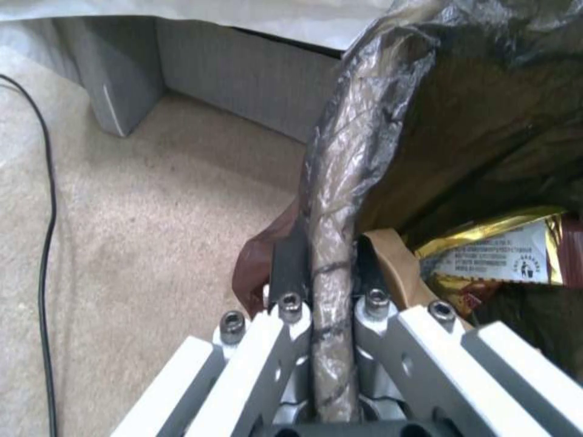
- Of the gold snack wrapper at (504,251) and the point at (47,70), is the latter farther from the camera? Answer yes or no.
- Yes
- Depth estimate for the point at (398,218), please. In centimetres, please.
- 20 cm
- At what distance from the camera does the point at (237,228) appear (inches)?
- 20 in
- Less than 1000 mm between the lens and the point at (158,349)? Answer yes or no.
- Yes
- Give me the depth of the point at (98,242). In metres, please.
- 0.47 m
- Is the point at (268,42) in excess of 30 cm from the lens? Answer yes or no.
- Yes
